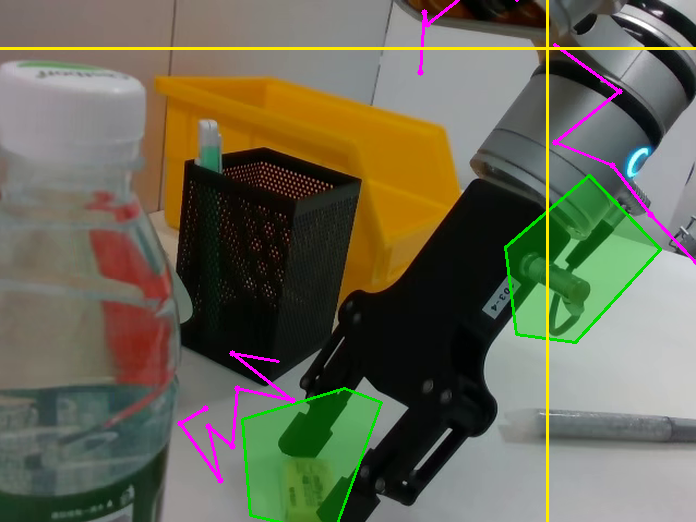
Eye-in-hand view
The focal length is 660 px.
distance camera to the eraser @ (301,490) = 28.1 cm
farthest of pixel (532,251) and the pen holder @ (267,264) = The pen holder @ (267,264)
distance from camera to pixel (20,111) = 14.1 cm
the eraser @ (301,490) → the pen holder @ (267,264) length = 11.6 cm
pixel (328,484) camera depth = 28.7 cm
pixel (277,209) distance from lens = 33.0 cm
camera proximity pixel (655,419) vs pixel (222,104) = Pixel (655,419)
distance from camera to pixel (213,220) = 35.1 cm
